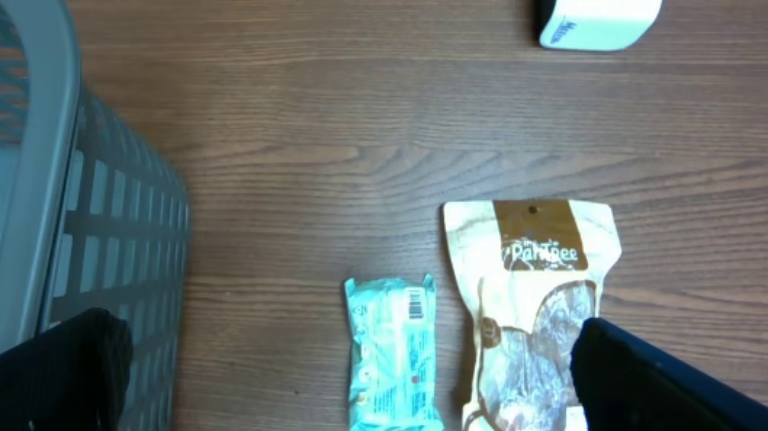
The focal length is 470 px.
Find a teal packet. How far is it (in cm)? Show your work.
Pixel: (392, 305)
Edge pixels: (352, 356), (435, 352)
Size in pixels = sqrt((435 - 352)**2 + (356 - 352)**2) = 83 px
Real size ~ 6.8 cm
Distance from the camera = focal length * real size / size in pixels = 470 * 6.8 / 83 = 38.5 cm
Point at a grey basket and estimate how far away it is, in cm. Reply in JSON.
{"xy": [34, 199], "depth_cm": 15.2}
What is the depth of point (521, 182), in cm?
43.2
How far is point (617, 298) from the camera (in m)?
0.412
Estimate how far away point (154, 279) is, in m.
0.314
